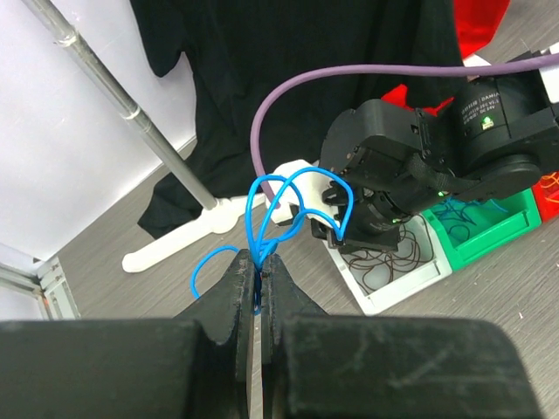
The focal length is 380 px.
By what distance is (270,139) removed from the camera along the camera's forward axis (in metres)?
0.62

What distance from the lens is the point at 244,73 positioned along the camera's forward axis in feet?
1.85

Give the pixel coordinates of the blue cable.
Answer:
(276, 205)

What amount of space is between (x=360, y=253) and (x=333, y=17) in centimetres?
30.5

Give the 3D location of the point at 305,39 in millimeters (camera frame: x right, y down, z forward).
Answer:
(31, -206, 459)

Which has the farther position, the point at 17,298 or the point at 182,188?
the point at 17,298

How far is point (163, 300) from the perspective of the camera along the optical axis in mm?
604

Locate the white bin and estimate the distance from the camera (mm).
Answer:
[393, 292], 471 mm

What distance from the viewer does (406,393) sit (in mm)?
31

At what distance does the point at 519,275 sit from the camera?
47.7cm

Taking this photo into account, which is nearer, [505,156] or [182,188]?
[505,156]

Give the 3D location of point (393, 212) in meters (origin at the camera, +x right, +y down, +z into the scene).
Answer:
(0.104, 0.003, 0.353)

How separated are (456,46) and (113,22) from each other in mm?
469

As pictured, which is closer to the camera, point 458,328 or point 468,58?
point 458,328

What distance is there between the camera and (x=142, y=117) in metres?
0.44

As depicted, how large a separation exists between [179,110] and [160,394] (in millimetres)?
720

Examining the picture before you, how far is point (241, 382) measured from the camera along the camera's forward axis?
0.06 metres

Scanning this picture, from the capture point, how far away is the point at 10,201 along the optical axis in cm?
62.0

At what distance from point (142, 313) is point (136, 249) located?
0.12 meters
